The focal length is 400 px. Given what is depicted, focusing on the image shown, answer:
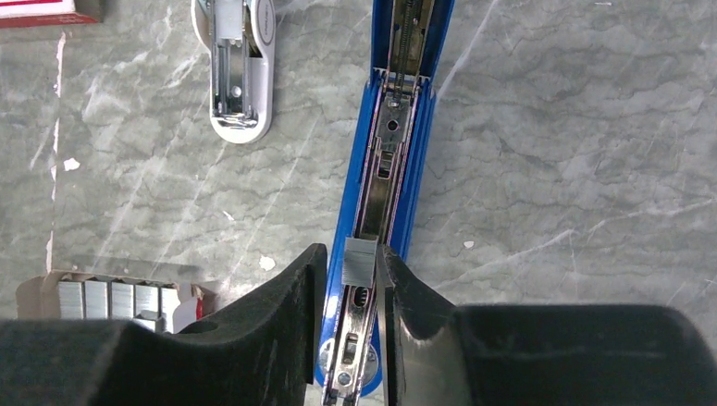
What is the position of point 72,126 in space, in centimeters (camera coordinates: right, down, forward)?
(-14.3, -3.8, 20.2)

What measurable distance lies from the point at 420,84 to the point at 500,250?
0.282 feet

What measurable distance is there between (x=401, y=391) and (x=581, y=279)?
149mm

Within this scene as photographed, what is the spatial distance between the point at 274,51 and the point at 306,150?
48 mm

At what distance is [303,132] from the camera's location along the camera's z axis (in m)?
0.189

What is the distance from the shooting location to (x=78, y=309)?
20.8cm

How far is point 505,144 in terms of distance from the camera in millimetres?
180

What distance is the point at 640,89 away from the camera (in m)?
0.171

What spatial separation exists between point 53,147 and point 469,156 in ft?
0.679

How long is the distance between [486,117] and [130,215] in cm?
18.0

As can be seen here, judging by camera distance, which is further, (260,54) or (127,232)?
(127,232)

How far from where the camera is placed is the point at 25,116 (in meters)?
0.204

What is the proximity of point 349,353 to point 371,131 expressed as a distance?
9.7 cm

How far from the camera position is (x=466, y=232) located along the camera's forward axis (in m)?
0.186

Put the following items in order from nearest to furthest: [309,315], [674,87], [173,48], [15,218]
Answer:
1. [309,315]
2. [674,87]
3. [173,48]
4. [15,218]

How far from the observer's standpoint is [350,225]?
0.547 ft

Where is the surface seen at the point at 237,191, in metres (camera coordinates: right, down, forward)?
(-0.059, -0.005, 0.196)

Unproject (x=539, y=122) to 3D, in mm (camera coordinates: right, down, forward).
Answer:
(81, -36, 177)

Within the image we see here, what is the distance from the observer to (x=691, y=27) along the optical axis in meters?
0.166

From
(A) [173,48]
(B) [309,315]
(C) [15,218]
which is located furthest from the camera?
(C) [15,218]

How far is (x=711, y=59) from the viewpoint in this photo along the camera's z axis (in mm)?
166

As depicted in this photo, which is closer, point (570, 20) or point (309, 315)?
point (309, 315)
